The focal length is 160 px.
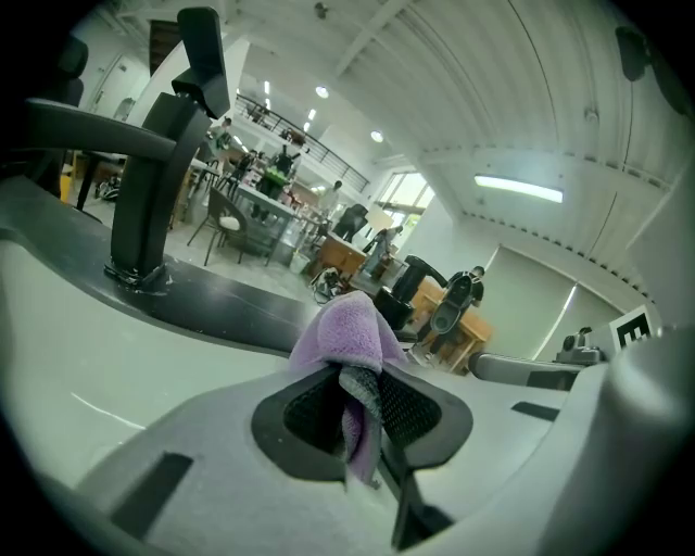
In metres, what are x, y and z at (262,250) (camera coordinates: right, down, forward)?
(-1.295, -0.396, 2.127)

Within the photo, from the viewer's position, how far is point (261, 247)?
208.0 cm

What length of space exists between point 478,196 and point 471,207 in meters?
0.56

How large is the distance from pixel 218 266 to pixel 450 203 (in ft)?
14.09

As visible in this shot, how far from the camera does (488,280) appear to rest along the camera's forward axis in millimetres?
2941

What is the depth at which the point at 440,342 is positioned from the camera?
209.4cm

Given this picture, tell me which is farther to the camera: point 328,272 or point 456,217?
point 456,217

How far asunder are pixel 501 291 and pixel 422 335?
1.99m

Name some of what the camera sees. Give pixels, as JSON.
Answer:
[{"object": "cloth", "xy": [348, 332]}]

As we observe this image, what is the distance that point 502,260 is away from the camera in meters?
2.79

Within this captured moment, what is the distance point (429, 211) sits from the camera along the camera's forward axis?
4.32m

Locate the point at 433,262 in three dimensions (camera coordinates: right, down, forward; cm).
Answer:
(199.5, -40.6, 389.1)

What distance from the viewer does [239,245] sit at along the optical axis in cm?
199.5

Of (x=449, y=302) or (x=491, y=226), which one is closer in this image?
(x=449, y=302)

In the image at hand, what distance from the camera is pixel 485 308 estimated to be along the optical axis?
9.292 ft

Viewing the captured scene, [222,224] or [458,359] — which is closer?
[222,224]

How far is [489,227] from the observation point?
120.25 inches

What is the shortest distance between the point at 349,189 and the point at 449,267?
4.57 m
